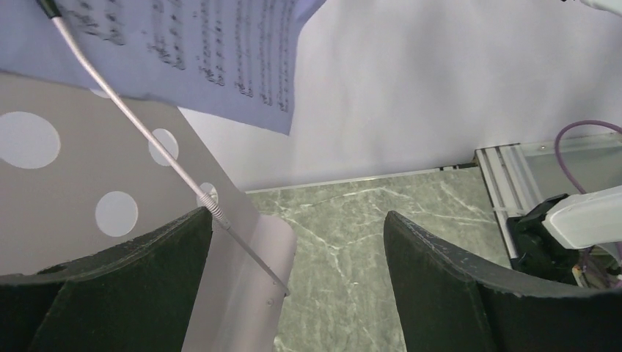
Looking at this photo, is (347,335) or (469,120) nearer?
(347,335)

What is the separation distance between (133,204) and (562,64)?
70.9 centimetres

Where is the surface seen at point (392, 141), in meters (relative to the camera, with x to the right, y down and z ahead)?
(0.190, -0.085, 0.735)

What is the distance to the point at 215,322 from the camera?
0.190m

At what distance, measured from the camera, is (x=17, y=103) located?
4.26 inches

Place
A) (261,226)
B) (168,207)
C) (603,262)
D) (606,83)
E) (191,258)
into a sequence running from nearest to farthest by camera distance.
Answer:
(191,258)
(168,207)
(261,226)
(603,262)
(606,83)

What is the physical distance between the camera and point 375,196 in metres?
0.739

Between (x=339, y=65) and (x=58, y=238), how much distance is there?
0.560 metres

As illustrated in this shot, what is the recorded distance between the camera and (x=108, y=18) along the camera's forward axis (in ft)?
0.462

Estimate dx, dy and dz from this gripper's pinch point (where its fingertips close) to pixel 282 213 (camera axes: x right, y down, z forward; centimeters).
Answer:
(-6.4, 7.0, 64.0)

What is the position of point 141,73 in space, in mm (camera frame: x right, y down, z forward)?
(-84, -52, 157)

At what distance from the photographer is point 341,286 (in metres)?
0.628

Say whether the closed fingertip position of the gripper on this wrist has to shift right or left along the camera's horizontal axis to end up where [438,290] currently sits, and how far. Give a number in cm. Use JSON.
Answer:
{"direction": "right", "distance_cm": 4.2}

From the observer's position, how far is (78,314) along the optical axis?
0.062 meters

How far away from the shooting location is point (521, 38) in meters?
0.533

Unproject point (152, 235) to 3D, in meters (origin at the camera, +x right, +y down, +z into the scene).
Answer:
(-0.052, 0.019, 0.105)

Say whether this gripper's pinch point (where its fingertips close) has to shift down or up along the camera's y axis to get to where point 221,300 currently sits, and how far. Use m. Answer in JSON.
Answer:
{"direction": "down", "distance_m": 0.059}

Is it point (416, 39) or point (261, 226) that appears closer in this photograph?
point (261, 226)

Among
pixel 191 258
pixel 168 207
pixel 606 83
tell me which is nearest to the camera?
pixel 191 258

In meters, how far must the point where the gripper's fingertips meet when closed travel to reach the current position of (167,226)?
0.058

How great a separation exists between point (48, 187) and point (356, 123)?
2.081ft

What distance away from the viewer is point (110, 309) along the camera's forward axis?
7.2 centimetres

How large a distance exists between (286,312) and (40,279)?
617mm

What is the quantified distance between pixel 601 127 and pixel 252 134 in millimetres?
751

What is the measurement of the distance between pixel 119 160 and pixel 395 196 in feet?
2.127

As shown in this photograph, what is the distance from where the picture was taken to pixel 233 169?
860mm

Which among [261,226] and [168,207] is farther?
[261,226]
